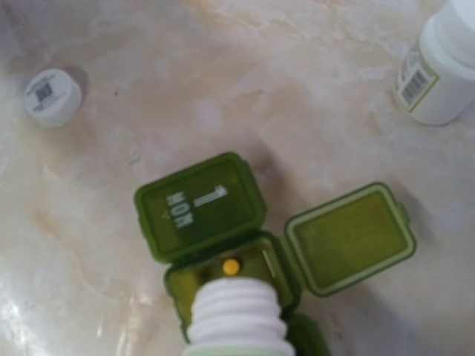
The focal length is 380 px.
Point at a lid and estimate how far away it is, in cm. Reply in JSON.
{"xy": [345, 240], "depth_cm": 12.3}
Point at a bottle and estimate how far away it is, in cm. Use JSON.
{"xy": [434, 89], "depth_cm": 13.5}
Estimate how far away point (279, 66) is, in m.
0.172
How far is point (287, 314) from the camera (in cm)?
11.5
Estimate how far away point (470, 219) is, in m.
0.144
